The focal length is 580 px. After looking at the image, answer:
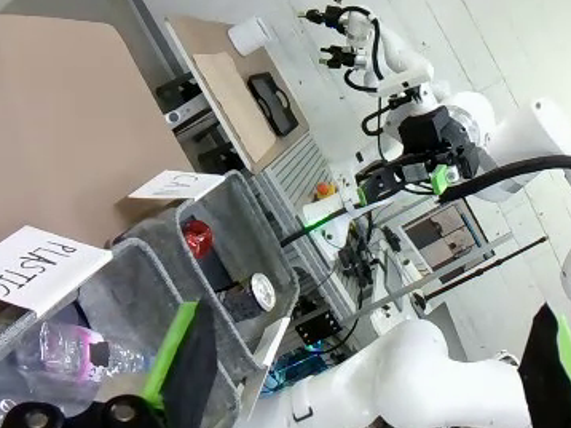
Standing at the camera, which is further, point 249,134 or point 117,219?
point 249,134

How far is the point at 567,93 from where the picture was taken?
10.057 ft

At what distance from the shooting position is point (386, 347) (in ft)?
2.843

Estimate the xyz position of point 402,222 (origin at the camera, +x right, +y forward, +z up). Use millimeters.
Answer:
(606, 2958, -48)

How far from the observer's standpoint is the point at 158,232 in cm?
65.2

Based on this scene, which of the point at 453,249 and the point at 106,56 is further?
the point at 453,249

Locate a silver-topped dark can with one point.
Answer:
[259,294]

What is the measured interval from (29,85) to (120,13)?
114.56 inches

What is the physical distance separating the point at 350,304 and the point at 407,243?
3.091 feet

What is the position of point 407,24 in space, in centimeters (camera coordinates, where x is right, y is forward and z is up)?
(69.6, 315.5, 108.7)

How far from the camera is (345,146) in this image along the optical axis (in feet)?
11.192

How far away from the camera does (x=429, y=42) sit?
3.158 metres

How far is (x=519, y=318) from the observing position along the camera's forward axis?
3314mm

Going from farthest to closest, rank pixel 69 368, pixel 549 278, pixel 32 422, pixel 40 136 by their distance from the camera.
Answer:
1. pixel 549 278
2. pixel 40 136
3. pixel 69 368
4. pixel 32 422

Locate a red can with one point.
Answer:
(198,238)

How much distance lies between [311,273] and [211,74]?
77.0cm

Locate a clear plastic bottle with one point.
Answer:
[67,348]

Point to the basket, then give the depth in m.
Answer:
[238, 249], 0.939 m

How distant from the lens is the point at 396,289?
8.276ft

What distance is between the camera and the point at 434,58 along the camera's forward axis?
317.4 centimetres

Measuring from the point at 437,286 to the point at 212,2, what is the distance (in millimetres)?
2122
